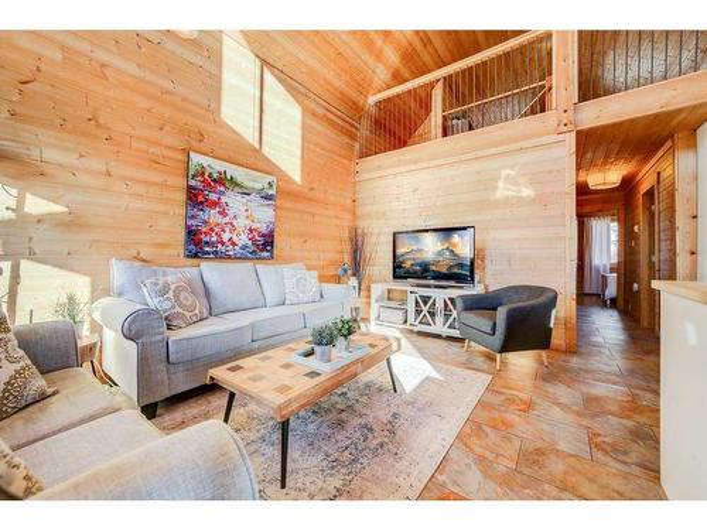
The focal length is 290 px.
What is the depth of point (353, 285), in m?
4.336
